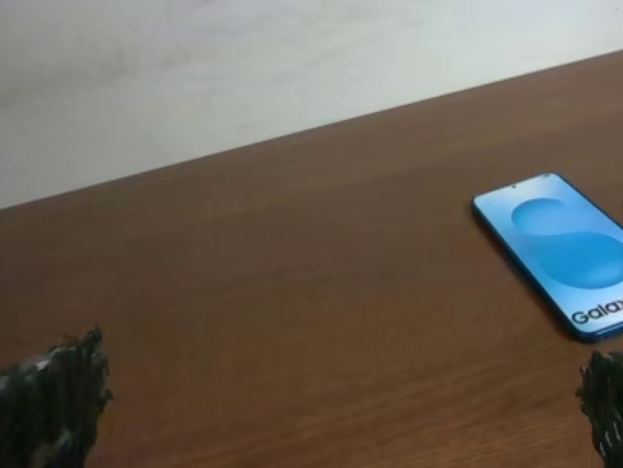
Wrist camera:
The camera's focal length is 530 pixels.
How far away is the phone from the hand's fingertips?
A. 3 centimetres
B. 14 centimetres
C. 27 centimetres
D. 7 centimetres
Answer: C
